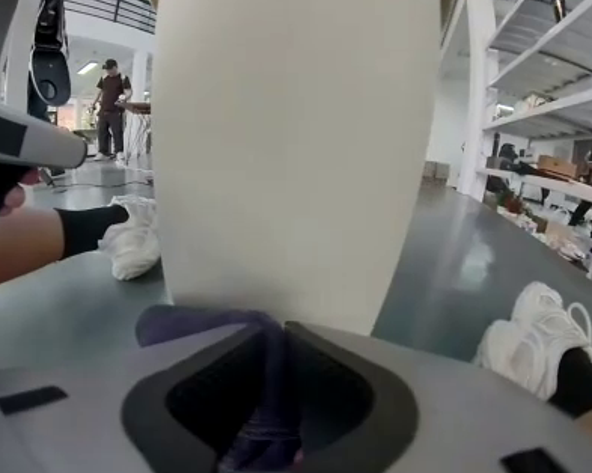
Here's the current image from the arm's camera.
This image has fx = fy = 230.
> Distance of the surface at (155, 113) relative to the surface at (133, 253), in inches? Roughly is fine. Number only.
12
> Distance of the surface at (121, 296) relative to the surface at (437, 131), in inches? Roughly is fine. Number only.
246
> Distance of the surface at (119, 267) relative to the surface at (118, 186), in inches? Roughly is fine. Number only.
45
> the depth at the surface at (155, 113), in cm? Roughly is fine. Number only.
11
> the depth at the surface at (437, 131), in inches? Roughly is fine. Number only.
184
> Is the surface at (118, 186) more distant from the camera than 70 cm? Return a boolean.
true
